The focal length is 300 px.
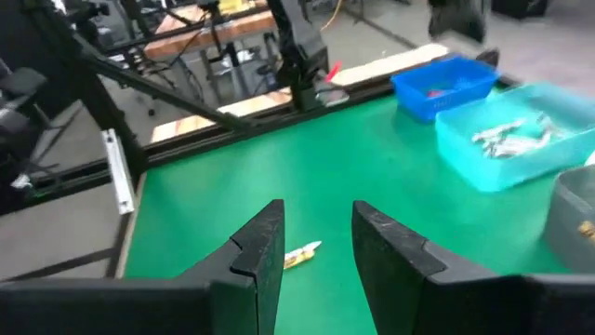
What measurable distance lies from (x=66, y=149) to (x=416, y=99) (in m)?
2.930

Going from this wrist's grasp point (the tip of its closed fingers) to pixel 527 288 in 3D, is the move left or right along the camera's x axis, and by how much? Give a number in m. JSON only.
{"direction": "right", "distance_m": 0.020}

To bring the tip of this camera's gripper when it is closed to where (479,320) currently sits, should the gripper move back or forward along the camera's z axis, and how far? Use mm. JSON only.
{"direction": "back", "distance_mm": 62}

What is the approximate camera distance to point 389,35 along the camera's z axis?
10.866 ft

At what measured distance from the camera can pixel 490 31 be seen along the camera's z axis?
2900mm

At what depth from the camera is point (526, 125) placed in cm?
47.9

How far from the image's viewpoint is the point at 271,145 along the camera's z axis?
591 millimetres

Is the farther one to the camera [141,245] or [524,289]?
[141,245]

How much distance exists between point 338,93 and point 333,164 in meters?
0.204

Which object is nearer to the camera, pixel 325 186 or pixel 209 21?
pixel 325 186

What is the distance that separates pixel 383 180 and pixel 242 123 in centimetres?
30.5

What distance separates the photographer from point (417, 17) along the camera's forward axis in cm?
362.1

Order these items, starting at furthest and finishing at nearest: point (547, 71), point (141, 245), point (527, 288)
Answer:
1. point (547, 71)
2. point (141, 245)
3. point (527, 288)

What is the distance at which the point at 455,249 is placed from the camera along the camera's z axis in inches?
13.64

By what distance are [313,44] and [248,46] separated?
2.829 meters

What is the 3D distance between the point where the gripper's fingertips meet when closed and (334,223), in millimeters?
311

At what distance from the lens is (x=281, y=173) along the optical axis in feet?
1.695

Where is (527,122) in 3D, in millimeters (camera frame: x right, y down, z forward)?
(373, -70, 480)

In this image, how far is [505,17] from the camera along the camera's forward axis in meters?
3.084

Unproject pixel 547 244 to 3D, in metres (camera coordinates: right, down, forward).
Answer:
(0.276, 0.086, 0.327)

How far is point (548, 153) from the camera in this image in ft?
1.223

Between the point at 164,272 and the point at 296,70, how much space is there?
0.403 m

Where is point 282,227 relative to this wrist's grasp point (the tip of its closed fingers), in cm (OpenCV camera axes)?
(-1.4, 0.0, -2.1)

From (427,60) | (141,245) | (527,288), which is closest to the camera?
(527,288)

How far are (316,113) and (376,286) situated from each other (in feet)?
1.858

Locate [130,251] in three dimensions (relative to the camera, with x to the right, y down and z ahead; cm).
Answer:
(-24.4, 12.8, 44.6)
